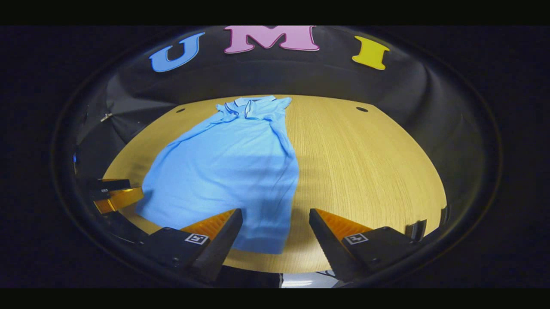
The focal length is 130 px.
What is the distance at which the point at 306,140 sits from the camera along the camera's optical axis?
0.292 metres

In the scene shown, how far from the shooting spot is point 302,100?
499mm

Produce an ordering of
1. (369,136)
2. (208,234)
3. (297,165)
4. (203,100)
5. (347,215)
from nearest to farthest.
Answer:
(208,234) → (347,215) → (297,165) → (369,136) → (203,100)

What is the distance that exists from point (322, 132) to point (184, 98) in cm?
84.0

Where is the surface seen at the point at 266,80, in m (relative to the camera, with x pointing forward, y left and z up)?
(0.498, 0.042, 0.471)

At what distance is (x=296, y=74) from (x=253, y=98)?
0.827 feet

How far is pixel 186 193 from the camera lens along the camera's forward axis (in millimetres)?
193

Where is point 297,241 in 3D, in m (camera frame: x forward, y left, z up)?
(0.145, -0.030, -0.119)

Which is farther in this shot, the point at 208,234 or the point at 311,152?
the point at 311,152

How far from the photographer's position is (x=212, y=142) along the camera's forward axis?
0.297 metres

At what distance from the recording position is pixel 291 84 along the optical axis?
517mm

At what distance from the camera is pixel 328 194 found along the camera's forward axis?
193 millimetres

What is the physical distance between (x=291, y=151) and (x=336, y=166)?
9.5cm

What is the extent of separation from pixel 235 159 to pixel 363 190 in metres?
0.256

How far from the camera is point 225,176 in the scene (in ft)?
0.732

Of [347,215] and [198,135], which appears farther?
[198,135]

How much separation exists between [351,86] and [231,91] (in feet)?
2.110

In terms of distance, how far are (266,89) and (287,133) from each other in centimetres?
44.0

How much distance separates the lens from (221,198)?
0.191 metres

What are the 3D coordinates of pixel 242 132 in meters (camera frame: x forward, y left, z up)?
(0.323, 0.086, 0.095)

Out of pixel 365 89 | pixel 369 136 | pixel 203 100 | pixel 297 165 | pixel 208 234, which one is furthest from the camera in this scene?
pixel 203 100

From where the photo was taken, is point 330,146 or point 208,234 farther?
point 330,146

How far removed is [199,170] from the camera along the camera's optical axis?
0.231 metres
